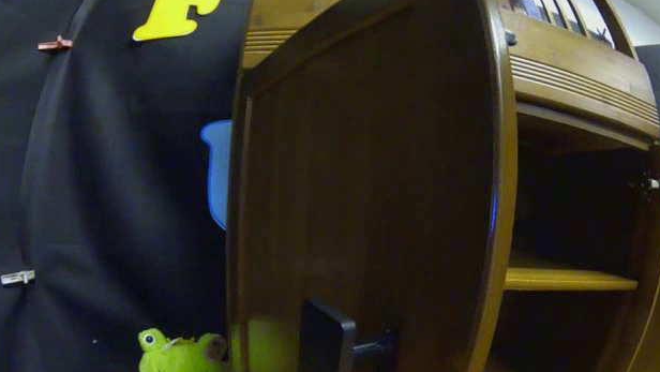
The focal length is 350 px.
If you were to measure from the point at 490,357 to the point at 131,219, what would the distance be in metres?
0.922

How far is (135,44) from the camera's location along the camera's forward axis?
74.7cm

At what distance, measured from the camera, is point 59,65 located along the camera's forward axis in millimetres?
684

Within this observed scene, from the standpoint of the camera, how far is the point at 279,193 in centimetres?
27.4

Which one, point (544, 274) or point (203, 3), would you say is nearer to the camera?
point (544, 274)

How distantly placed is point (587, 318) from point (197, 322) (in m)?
0.870

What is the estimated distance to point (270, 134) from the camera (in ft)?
0.981

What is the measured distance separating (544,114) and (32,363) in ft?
3.973

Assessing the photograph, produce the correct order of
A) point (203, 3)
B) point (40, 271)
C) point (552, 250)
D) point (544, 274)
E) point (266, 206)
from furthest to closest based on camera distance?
point (203, 3)
point (40, 271)
point (552, 250)
point (544, 274)
point (266, 206)

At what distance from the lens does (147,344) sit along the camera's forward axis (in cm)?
43.1

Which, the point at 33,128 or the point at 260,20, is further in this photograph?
the point at 33,128

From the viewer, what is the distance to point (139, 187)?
0.747 metres

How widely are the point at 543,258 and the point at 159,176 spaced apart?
83.2cm

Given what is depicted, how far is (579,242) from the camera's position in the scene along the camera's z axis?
1.574ft

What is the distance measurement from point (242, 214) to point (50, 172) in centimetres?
71.7

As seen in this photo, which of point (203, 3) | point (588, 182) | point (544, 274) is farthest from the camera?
point (203, 3)

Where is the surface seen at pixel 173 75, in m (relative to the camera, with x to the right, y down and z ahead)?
(-0.380, -0.333, 0.761)

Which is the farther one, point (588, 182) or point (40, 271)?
point (40, 271)

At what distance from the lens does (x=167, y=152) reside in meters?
0.760

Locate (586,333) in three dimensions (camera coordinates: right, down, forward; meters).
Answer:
(0.436, 0.244, 0.399)

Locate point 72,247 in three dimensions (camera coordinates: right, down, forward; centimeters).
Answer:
(-66.5, 14.3, 69.2)

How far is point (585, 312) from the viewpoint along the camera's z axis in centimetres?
42.1

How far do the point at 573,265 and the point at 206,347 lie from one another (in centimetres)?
61.7
